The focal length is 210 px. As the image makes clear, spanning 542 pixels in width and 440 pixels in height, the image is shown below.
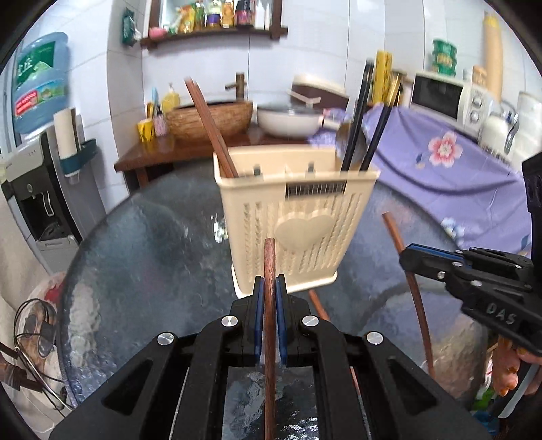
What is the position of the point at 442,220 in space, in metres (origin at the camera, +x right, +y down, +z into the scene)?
(0.600, -0.026, 0.545)

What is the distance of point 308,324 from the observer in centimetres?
7.7

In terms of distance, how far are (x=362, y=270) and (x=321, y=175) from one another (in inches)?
7.46

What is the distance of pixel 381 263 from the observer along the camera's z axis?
29.1cm

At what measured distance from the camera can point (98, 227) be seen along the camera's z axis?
32.7 cm

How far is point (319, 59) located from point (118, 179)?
1.24m

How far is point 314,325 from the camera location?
0.250 feet

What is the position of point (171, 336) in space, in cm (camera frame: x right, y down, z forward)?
(-3.9, 4.3, 6.7)

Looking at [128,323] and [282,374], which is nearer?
[282,374]

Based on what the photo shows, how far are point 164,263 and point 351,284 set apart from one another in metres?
0.27

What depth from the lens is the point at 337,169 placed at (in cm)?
22.5

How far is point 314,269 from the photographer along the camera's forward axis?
0.24m

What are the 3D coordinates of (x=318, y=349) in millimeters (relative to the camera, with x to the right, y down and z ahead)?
(17, 44, 65)

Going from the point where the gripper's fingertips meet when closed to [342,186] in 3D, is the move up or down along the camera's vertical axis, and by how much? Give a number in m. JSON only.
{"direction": "up", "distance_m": 0.069}

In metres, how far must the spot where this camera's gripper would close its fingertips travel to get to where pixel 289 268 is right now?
0.09

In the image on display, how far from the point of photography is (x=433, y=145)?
0.62 meters

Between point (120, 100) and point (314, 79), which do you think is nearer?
point (120, 100)

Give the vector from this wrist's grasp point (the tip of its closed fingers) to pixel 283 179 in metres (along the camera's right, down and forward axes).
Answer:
(0.010, -0.069, 0.016)

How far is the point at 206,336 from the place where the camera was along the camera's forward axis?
0.07 m

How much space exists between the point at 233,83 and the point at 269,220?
109.6 centimetres

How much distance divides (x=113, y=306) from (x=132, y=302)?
0.03 metres

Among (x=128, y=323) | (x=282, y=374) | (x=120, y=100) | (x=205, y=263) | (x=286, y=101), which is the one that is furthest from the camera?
(x=286, y=101)

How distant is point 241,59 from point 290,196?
3.672ft

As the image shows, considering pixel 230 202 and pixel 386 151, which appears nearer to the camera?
pixel 230 202

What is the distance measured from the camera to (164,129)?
86.3cm

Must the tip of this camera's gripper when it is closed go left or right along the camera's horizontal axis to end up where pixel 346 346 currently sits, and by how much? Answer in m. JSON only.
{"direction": "right", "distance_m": 0.030}

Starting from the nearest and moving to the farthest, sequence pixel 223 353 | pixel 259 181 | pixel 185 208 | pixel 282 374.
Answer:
pixel 223 353 → pixel 259 181 → pixel 282 374 → pixel 185 208
